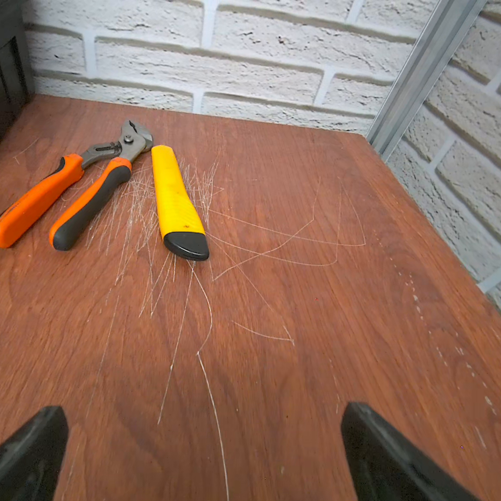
In the end effector's own frame, reaching the yellow cutter takes a move of 0.031 meters left, 0.020 meters up and 0.190 meters forward.
